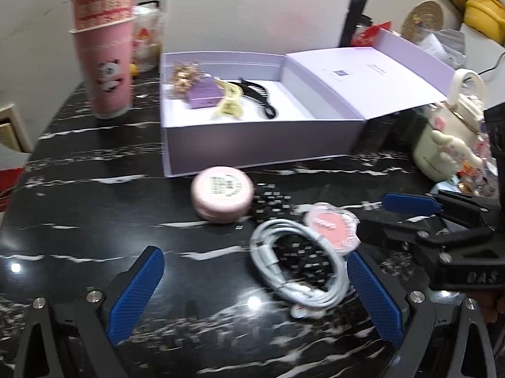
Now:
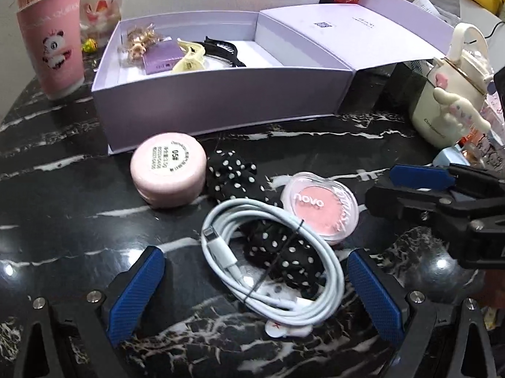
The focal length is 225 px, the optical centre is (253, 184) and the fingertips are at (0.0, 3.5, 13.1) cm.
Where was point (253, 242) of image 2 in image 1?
[286, 250]
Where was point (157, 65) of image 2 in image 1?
[201, 102]
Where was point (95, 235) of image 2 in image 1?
[158, 240]
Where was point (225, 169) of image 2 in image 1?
[267, 198]
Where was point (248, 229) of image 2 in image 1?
[281, 241]
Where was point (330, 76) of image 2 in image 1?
[345, 125]
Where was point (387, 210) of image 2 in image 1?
[374, 240]
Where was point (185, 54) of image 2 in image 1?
[225, 94]
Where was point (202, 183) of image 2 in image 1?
[249, 206]
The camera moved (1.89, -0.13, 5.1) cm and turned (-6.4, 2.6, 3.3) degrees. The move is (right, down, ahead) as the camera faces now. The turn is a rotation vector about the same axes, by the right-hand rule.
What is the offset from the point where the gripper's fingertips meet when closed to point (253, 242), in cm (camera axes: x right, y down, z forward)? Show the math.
Same point in image 1: (286, 250)
Lens distortion: small
With the camera's turn undone = (286, 250) rotated by (6.4, -2.6, -3.3) degrees = (278, 222)
Disparity in x = 278 - 253 = 25 px
Pixels from centre = 278 - 253 = 25 px
Depth = (focal length · move right - pixels from centre · move ahead) / disparity = (225 · 1.89 - 25 · 5.1) / 25 = (425.25 - 127.5) / 25 = 297.75 / 25 = 11.9 cm
Right of the camera = (x - centre x) · depth / focal length = (253 - 253) · 11.9 / 225 = 0.0 cm
Down from the camera = (y - centre y) · depth / focal length = (242 - 184) · 11.9 / 225 = 3.1 cm
From the fingertips = (right, down, depth) - fingertips = (0.0, 3.1, 11.9) - (0.0, 3.5, 13.1) = (0.0, -0.4, -1.2) cm
Between the fingers? yes
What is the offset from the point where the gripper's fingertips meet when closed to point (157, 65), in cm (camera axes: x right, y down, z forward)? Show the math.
Same point in image 1: (201, 102)
Lens distortion: too large to triangulate
Depth by eye ≈ 21.2 cm
Right of the camera ≈ -10.9 cm
Down from the camera ≈ -13.5 cm
From the fingertips = (right, down, depth) - fingertips = (-10.9, -13.5, 21.2) - (0.0, 3.5, 13.1) = (-10.9, -17.0, 8.1) cm
Between the fingers? no
